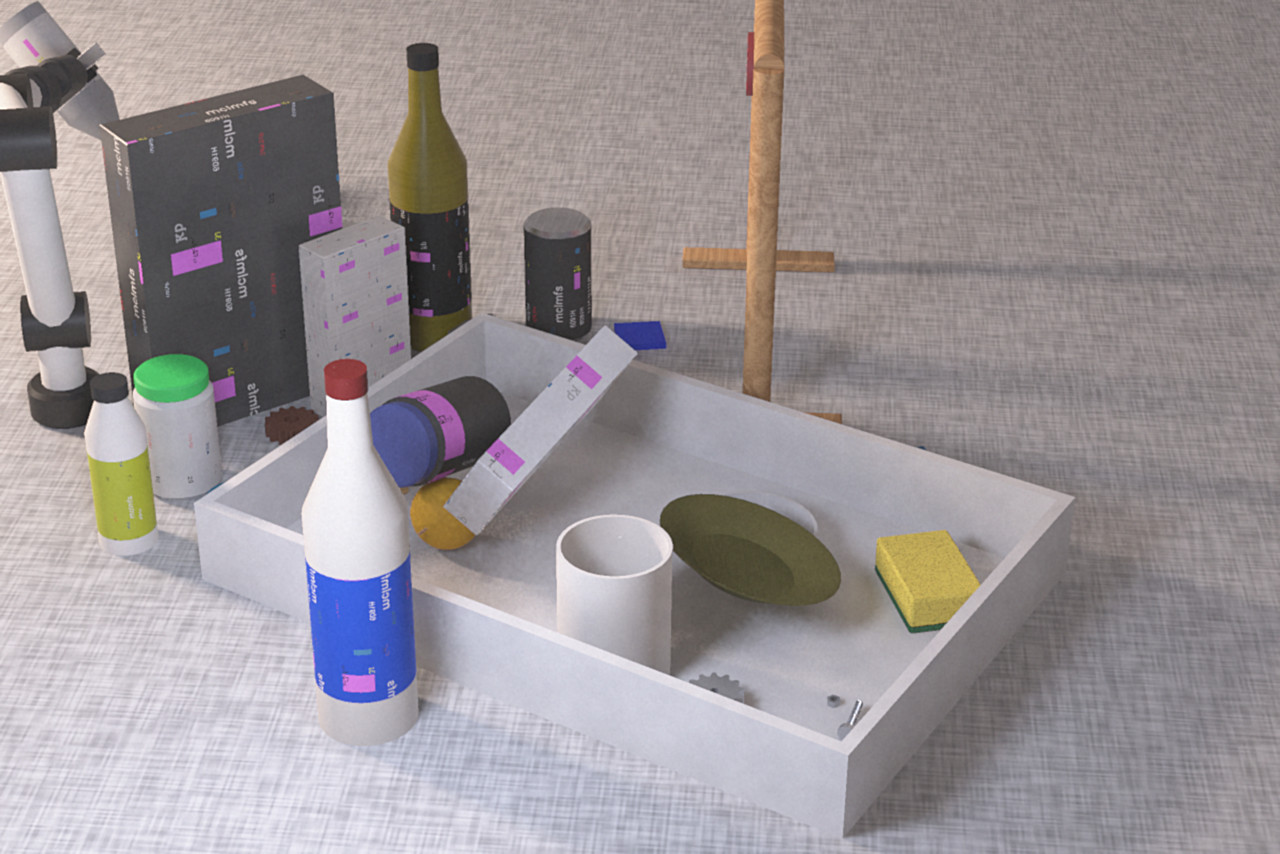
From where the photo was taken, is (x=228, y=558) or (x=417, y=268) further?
(x=417, y=268)

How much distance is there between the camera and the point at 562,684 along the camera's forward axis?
1.692 m

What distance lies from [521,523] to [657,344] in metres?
0.344

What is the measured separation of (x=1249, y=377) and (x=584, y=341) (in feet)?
2.129

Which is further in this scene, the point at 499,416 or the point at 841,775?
the point at 499,416

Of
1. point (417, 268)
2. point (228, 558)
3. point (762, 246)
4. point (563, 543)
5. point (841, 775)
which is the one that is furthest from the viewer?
point (417, 268)

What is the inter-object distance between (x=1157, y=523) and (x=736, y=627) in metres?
0.406

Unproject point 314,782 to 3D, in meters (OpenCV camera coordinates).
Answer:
(-0.238, 0.260, 1.651)

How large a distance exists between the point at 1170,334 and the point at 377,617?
0.985m

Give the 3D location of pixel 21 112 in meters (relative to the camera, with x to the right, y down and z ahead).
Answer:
(-0.510, -0.259, 1.863)

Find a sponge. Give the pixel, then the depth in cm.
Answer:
[924,578], 182.2 cm

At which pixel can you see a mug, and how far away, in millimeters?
(617, 602), 1685 millimeters

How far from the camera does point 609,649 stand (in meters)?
1.707

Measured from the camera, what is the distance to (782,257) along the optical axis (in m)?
2.380

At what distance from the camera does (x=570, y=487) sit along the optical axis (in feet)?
6.560

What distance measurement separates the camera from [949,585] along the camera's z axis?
5.949ft

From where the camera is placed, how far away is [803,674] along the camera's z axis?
176.4 cm

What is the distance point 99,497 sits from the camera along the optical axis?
1883 millimetres

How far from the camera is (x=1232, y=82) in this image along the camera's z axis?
2.849 m
